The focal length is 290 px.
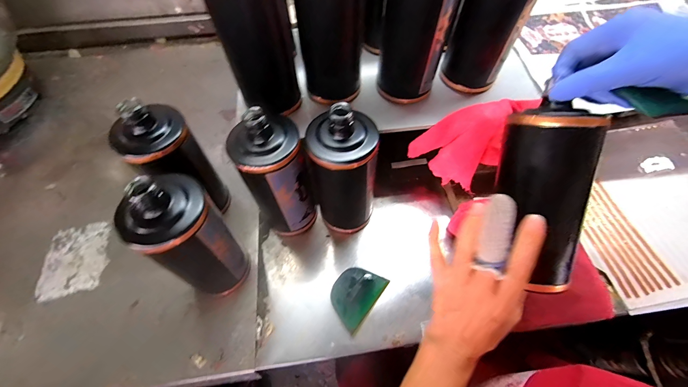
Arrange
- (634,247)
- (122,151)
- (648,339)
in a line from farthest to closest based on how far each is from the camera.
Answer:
(648,339)
(634,247)
(122,151)

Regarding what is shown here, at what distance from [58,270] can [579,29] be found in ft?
2.893

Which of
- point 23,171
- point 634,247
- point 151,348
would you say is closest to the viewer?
point 151,348

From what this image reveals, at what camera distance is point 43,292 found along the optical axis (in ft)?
1.248

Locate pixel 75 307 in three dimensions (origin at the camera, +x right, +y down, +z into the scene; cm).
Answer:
(-34.8, 14.7, 37.4)

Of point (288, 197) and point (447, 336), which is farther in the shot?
point (288, 197)

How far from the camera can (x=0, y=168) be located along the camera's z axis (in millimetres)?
482

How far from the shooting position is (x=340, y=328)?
0.363 metres

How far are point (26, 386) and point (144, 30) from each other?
0.697 metres

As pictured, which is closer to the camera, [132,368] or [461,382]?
[461,382]

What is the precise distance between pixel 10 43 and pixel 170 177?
19.58 inches

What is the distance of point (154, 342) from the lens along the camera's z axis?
0.355 metres

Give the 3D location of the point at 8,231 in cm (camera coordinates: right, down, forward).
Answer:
(-49.8, 5.6, 42.8)

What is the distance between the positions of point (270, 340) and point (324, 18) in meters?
0.387

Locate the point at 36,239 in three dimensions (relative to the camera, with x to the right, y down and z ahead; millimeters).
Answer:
(-454, 67, 426)

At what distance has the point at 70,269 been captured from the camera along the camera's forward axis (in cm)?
39.9

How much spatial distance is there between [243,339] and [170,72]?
1.773 ft

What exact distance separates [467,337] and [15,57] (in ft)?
2.704

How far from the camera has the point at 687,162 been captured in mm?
513

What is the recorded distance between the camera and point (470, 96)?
417mm

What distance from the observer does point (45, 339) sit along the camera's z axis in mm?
352

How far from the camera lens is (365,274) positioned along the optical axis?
1.286ft

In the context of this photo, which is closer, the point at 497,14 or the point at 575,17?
the point at 497,14
